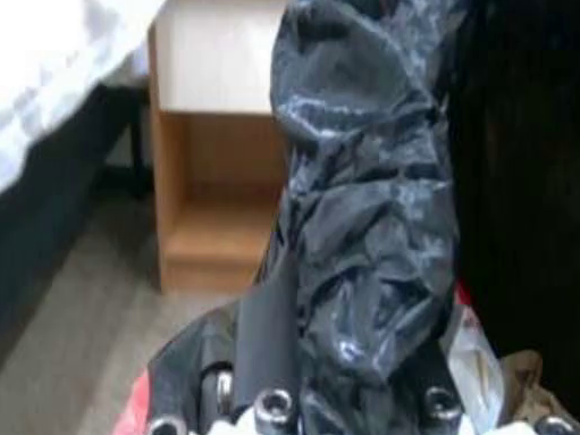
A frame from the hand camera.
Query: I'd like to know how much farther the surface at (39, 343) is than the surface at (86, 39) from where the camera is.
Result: 23.4 centimetres
